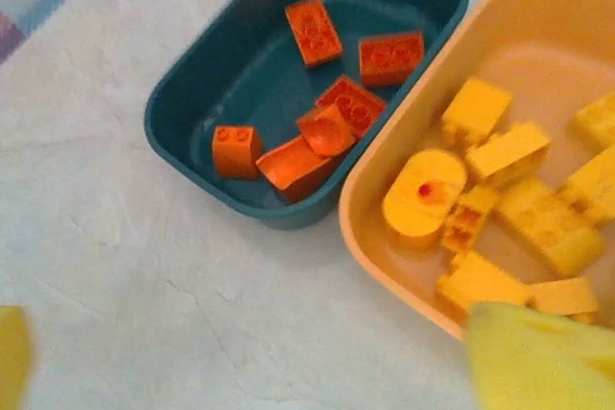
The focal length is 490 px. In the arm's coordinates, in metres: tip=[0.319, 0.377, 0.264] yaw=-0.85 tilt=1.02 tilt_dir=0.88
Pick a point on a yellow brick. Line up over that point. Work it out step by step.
Yellow brick: pixel (476, 109)
Spot straight below the gripper: (350, 404)
Gap right in the picture ≈ 0.108 m
Gap up in the picture ≈ 0.171 m
Picture right, in the arm's axes = (cos(yaw), sin(yaw)) = (cos(-0.85), sin(-0.85)) = (0.660, -0.751)
Picture up, in the arm's axes = (-sin(yaw), cos(yaw)) = (0.751, 0.660)
Move = gap right × picture right + gap up × picture up = 0.108 × (0.660, -0.751) + 0.171 × (0.751, 0.660) = (0.200, 0.032) m
Goal = tip + move = (0.319, 0.377) + (0.200, 0.032) = (0.519, 0.409) m
Distance to move = √(0.200² + 0.032²) = 0.203 m
Lined up to begin with (within 0.02 m)? 0.203 ≥ 0.02, so no
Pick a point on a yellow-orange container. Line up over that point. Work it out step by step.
Yellow-orange container: pixel (558, 40)
Spot straight below the gripper: (350, 404)
Gap right in the picture ≈ 0.179 m
Gap up in the picture ≈ 0.228 m
Picture right, in the arm's axes = (cos(yaw), sin(yaw)) = (cos(-0.85), sin(-0.85)) = (0.660, -0.751)
Picture up, in the arm's axes = (-sin(yaw), cos(yaw)) = (0.751, 0.660)
Move = gap right × picture right + gap up × picture up = 0.179 × (0.660, -0.751) + 0.228 × (0.751, 0.660) = (0.289, 0.016) m
Goal = tip + move = (0.319, 0.377) + (0.289, 0.016) = (0.608, 0.393) m
Distance to move = √(0.289² + 0.016²) = 0.289 m
Lined up to begin with (within 0.02 m)? 0.289 ≥ 0.02, so no
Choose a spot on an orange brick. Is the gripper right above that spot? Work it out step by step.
Orange brick: pixel (235, 143)
Spot straight below the gripper: (350, 404)
Gap right in the picture ≈ -0.062 m
Gap up in the picture ≈ 0.177 m
Picture right, in the arm's axes = (cos(yaw), sin(yaw)) = (cos(-0.85), sin(-0.85)) = (0.660, -0.751)
Picture up, in the arm's axes = (-sin(yaw), cos(yaw)) = (0.751, 0.660)
Move = gap right × picture right + gap up × picture up = -0.062 × (0.660, -0.751) + 0.177 × (0.751, 0.660) = (0.092, 0.163) m
Goal = tip + move = (0.319, 0.377) + (0.092, 0.163) = (0.411, 0.540) m
Distance to move = √(0.092² + 0.163²) = 0.187 m
Lined up (within 0.02 m)? 0.187 ≥ 0.02, so no
